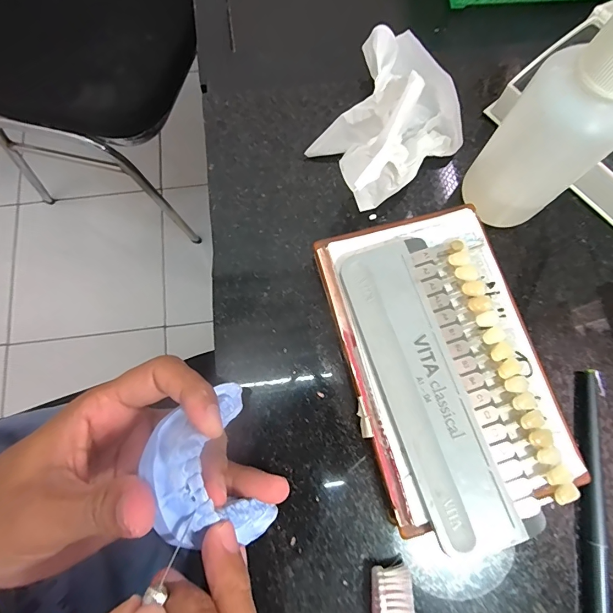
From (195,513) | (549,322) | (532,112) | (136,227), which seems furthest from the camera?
(136,227)

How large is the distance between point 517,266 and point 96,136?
727 mm

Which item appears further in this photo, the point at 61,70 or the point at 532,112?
the point at 61,70

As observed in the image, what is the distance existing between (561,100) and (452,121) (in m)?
0.084

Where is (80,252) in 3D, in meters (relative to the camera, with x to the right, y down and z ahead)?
(-0.684, -0.164, 1.163)

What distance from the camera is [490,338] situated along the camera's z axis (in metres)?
0.189

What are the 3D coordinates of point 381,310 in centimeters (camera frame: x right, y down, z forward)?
(3.8, 0.2, 19.5)

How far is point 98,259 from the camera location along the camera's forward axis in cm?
117.9

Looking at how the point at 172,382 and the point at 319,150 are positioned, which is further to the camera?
the point at 319,150

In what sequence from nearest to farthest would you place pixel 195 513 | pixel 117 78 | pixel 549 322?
pixel 195 513 → pixel 549 322 → pixel 117 78

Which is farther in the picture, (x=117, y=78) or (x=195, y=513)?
(x=117, y=78)

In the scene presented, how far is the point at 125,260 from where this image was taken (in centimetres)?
119.7

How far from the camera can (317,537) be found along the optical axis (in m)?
0.192

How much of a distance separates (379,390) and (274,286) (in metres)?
0.085

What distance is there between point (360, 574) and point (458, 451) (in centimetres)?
7.8

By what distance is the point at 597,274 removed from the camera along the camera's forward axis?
22.6cm

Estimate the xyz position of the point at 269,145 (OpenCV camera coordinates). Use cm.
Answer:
(-2.4, -10.5, 25.0)

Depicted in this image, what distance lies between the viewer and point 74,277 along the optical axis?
1.170m

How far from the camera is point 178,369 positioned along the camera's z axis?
6.79 inches

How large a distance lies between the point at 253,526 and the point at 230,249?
0.148 m

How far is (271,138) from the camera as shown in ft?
0.826

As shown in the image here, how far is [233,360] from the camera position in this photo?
21.5cm

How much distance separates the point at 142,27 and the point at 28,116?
0.245 m
